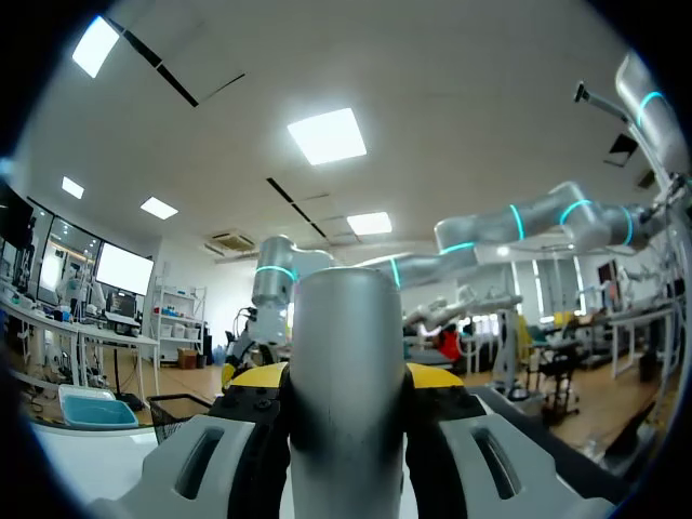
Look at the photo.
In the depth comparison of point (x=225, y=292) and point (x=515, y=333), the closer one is point (x=515, y=333).
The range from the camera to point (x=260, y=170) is 7.5 ft.
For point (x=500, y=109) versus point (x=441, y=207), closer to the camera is point (x=500, y=109).
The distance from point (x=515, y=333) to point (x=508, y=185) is 6.1 ft.
